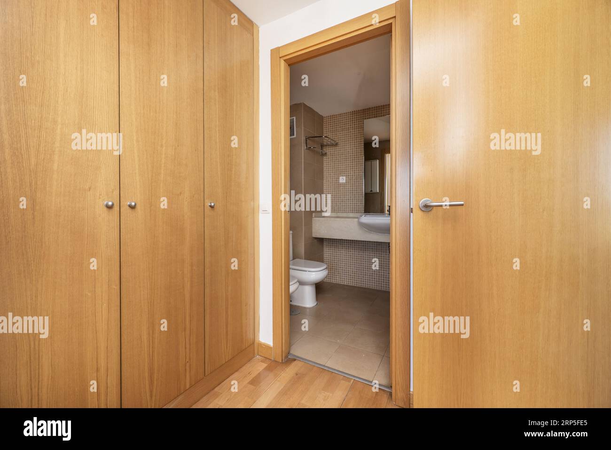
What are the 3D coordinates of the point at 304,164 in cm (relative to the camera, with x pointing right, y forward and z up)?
(-1, 303, 74)

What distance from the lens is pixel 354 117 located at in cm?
321

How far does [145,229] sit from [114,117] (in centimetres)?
45

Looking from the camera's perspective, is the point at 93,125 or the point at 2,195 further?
the point at 93,125

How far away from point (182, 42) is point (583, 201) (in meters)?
1.86

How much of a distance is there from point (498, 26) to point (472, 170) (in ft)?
1.87

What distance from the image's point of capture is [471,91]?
1.03 metres

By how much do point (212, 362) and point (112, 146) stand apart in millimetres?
1181

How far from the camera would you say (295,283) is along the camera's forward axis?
2238 millimetres

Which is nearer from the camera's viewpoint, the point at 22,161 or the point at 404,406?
the point at 22,161

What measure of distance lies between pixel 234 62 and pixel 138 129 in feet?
2.66

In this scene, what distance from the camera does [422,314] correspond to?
112 cm

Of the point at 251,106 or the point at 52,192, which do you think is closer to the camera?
the point at 52,192

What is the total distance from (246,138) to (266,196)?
40cm

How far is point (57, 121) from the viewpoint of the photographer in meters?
0.83

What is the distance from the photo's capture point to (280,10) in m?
1.57

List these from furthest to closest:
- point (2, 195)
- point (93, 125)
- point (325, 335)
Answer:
point (325, 335), point (93, 125), point (2, 195)

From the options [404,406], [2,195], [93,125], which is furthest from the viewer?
[404,406]

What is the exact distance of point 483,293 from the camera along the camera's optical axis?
1.03 meters

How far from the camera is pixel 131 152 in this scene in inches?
40.7

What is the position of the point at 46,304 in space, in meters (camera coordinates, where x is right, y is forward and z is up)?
(-0.84, 0.81, -0.26)

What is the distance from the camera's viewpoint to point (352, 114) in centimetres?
323

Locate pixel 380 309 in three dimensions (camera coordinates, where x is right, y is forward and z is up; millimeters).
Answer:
(755, 2512, -852)
